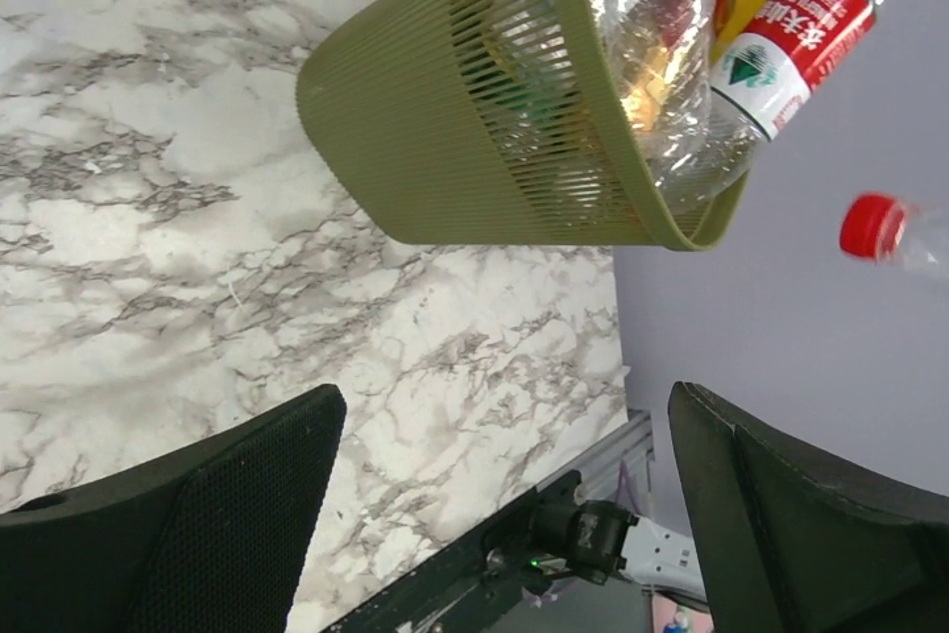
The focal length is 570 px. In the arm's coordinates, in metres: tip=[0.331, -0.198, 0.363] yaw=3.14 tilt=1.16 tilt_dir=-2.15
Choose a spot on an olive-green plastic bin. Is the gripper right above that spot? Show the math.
Olive-green plastic bin: pixel (463, 115)
Where the gripper would land: (95, 354)
Error right in the picture: about 0.148 m
Error up in the picture: about 0.152 m
Picture right, in the arm's axes = (cos(yaw), sin(yaw)) = (cos(3.14), sin(3.14)) = (-1.000, 0.002)
Picture up, in the arm's axes = (-sin(yaw), cos(yaw)) = (-0.002, -1.000)
Move = error right * picture right + error up * picture up = 0.148 * (-1.000, 0.002) + 0.152 * (-0.002, -1.000) = (-0.148, -0.152) m
New position = tip + move = (0.331, -0.198) + (-0.148, -0.152) = (0.183, -0.350) m
Length of the move = sqrt((-0.148)^2 + (-0.152)^2) = 0.212 m
Lined up (within 0.02 m)? 0.212 >= 0.02, so no
